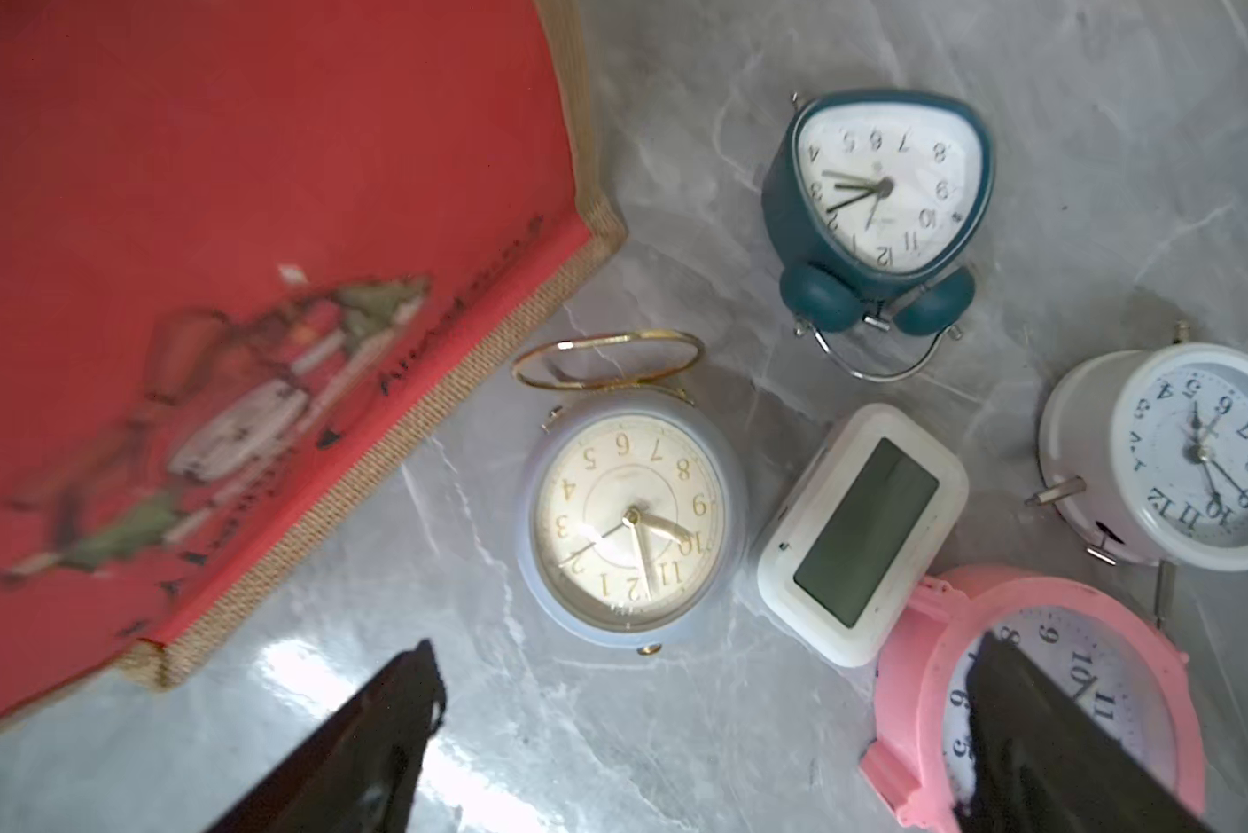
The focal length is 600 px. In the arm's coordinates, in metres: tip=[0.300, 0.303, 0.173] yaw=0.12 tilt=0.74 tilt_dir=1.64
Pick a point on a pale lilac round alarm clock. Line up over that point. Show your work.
Pale lilac round alarm clock: pixel (630, 522)
Where the gripper would land: (673, 598)
Gap right in the image: about -0.016 m
Gap up in the image: about 0.024 m
Image right, in the arm's axes = (cos(yaw), sin(yaw)) = (cos(0.12), sin(0.12)) = (0.993, 0.120)
Image up, in the arm's axes = (-sin(yaw), cos(yaw)) = (-0.120, 0.993)
Move = gap right * image right + gap up * image up = -0.016 * (0.993, 0.120) + 0.024 * (-0.120, 0.993) = (-0.019, 0.022) m
Target = tip + move = (0.300, 0.303) + (-0.019, 0.022) = (0.281, 0.325) m
Length of the move = sqrt((-0.019)^2 + 0.022^2) = 0.029 m
Lined up before moving (within 0.02 m)? 0.029 >= 0.02, so no
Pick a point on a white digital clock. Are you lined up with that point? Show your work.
White digital clock: pixel (859, 534)
Where the gripper would land: (673, 598)
Gap right in the image: about 0.072 m
Gap up in the image: about 0.022 m
Image right, in the arm's axes = (cos(yaw), sin(yaw)) = (cos(0.12), sin(0.12)) = (0.993, 0.120)
Image up, in the arm's axes = (-sin(yaw), cos(yaw)) = (-0.120, 0.993)
Move = gap right * image right + gap up * image up = 0.072 * (0.993, 0.120) + 0.022 * (-0.120, 0.993) = (0.069, 0.030) m
Target = tip + move = (0.300, 0.303) + (0.069, 0.030) = (0.369, 0.333) m
Length of the move = sqrt(0.069^2 + 0.030^2) = 0.075 m
Lined up (within 0.02 m)? 0.075 >= 0.02, so no
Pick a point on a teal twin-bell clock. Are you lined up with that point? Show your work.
Teal twin-bell clock: pixel (879, 197)
Where the gripper would land: (673, 598)
Gap right in the image: about 0.082 m
Gap up in the image: about 0.147 m
Image right, in the arm's axes = (cos(yaw), sin(yaw)) = (cos(0.12), sin(0.12)) = (0.993, 0.120)
Image up, in the arm's axes = (-sin(yaw), cos(yaw)) = (-0.120, 0.993)
Move = gap right * image right + gap up * image up = 0.082 * (0.993, 0.120) + 0.147 * (-0.120, 0.993) = (0.064, 0.156) m
Target = tip + move = (0.300, 0.303) + (0.064, 0.156) = (0.364, 0.459) m
Length of the move = sqrt(0.064^2 + 0.156^2) = 0.169 m
Lined up (within 0.02 m)? 0.169 >= 0.02, so no
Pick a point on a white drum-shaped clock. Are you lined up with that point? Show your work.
White drum-shaped clock: pixel (1176, 454)
Where the gripper would land: (673, 598)
Gap right in the image: about 0.202 m
Gap up in the image: about 0.051 m
Image right, in the arm's axes = (cos(yaw), sin(yaw)) = (cos(0.12), sin(0.12)) = (0.993, 0.120)
Image up, in the arm's axes = (-sin(yaw), cos(yaw)) = (-0.120, 0.993)
Move = gap right * image right + gap up * image up = 0.202 * (0.993, 0.120) + 0.051 * (-0.120, 0.993) = (0.194, 0.075) m
Target = tip + move = (0.300, 0.303) + (0.194, 0.075) = (0.494, 0.378) m
Length of the move = sqrt(0.194^2 + 0.075^2) = 0.208 m
Lined up (within 0.02 m)? 0.208 >= 0.02, so no
